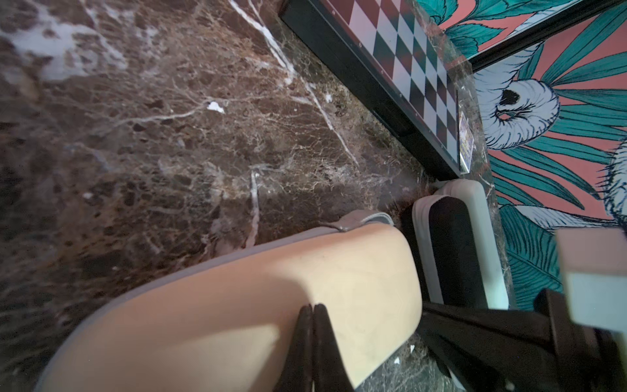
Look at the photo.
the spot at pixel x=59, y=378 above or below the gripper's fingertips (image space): Below.
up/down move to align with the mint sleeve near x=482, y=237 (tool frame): 0.074 meters down.
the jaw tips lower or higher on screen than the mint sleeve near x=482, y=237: Lower.
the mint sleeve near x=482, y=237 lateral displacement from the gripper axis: 0.204 meters right.
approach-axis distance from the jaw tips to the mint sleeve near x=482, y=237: 0.143 meters.
